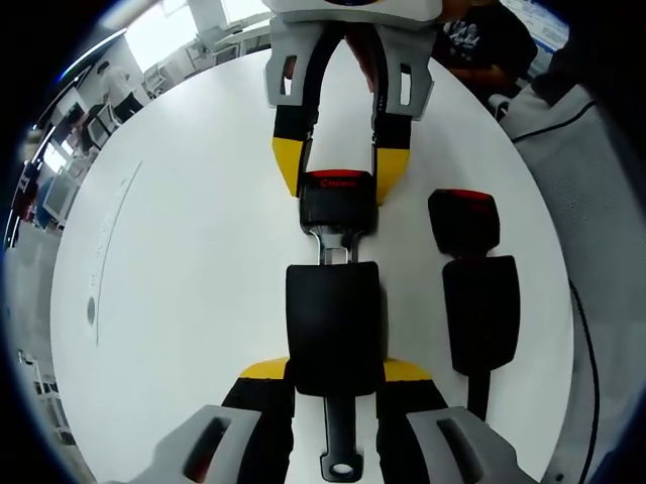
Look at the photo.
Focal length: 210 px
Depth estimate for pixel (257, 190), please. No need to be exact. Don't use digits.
eighteen centimetres
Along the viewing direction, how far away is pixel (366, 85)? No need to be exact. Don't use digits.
twenty-three centimetres
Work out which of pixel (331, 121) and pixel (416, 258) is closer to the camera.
pixel (416, 258)
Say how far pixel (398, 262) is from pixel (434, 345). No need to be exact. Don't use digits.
seven centimetres
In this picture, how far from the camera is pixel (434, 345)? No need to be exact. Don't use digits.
thirteen centimetres
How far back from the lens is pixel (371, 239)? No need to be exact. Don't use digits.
fifteen centimetres
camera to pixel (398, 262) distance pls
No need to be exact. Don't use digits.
fifteen centimetres
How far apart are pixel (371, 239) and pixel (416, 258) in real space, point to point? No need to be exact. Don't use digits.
four centimetres
